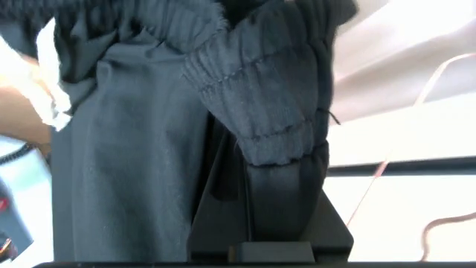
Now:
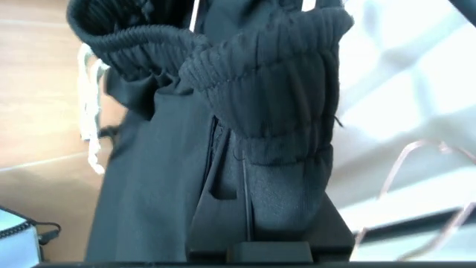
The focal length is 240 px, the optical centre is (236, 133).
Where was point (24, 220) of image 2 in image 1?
[24, 144]
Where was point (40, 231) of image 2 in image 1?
[44, 151]
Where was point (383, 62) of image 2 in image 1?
out of view
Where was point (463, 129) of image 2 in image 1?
out of view
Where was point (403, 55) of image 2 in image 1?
out of view
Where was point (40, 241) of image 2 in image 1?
[48, 161]
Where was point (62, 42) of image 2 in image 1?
out of view
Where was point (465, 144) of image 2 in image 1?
out of view
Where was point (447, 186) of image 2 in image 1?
out of view
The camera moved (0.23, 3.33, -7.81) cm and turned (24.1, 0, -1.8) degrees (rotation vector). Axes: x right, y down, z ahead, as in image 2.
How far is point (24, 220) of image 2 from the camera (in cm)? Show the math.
In image 1: (24, 144)
Lens distortion: small
Without the rotation = (24, 144) rotated by (-24.1, 0, 1.8) degrees = (-2, 246)
Disparity in x = -2 - 24 = -26 px
Pixels from centre = -2 - 236 = -238 px
Depth = (focal length · move right - pixels from centre · move ahead) / disparity = (240 · 0.23 - (-238) · (-7.81)) / (-26) = (55.2 - 1858.78) / (-26) = -1803.58 / (-26) = 69.4 cm
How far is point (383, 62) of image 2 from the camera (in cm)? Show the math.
In image 1: out of view, so can't triangulate
Estimated depth ≈ 51.6 cm
